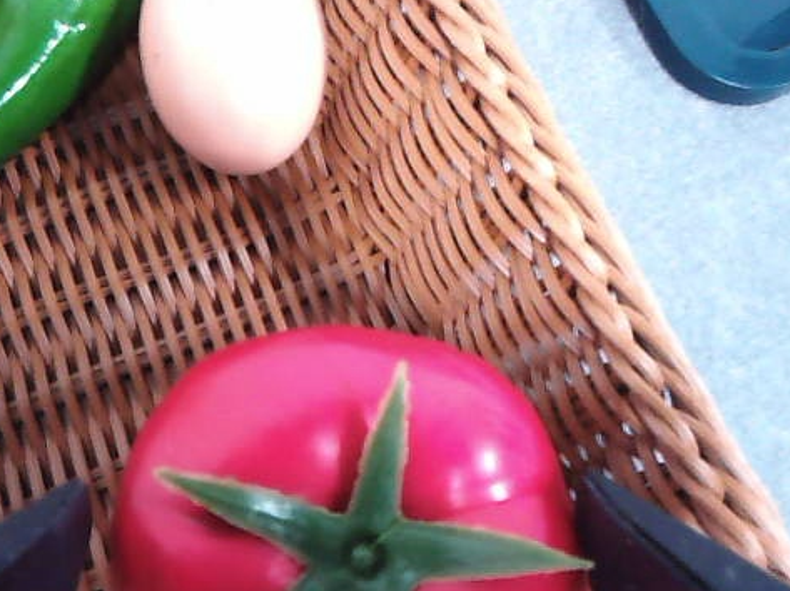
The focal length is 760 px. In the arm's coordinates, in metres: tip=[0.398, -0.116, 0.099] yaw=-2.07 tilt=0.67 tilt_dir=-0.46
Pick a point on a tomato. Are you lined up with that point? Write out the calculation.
Tomato: pixel (349, 533)
Where the gripper would land if lowered straight down: (342, 496)
Error right in the picture ≈ 0.001 m
Error up in the picture ≈ -0.006 m
Picture right, in the arm's axes = (cos(yaw), sin(yaw)) = (cos(-2.07), sin(-2.07)) = (-0.479, -0.878)
Picture up, in the arm's axes = (-sin(yaw), cos(yaw)) = (0.878, -0.479)
Move = error right * picture right + error up * picture up = 0.001 * (-0.479, -0.878) + (-0.006) * (0.878, -0.479) = (-0.006, 0.002) m
Goal = tip + move = (0.398, -0.116) + (-0.006, 0.002) = (0.392, -0.114) m
Distance to move = sqrt((-0.006)^2 + 0.002^2) = 0.006 m
Lined up (within 0.02 m)? 0.006 < 0.02, so yes
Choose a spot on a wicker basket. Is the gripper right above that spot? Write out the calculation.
Wicker basket: pixel (525, 298)
Where the gripper would land if lowered straight down: (342, 496)
Error right in the picture ≈ 0.037 m
Error up in the picture ≈ 0.041 m
Picture right, in the arm's axes = (cos(yaw), sin(yaw)) = (cos(-2.07), sin(-2.07)) = (-0.479, -0.878)
Picture up, in the arm's axes = (-sin(yaw), cos(yaw)) = (0.878, -0.479)
Move = error right * picture right + error up * picture up = 0.037 * (-0.479, -0.878) + 0.041 * (0.878, -0.479) = (0.018, -0.052) m
Goal = tip + move = (0.398, -0.116) + (0.018, -0.052) = (0.416, -0.168) m
Distance to move = sqrt(0.018^2 + (-0.052)^2) = 0.055 m
Lined up (within 0.02 m)? 0.055 >= 0.02, so no
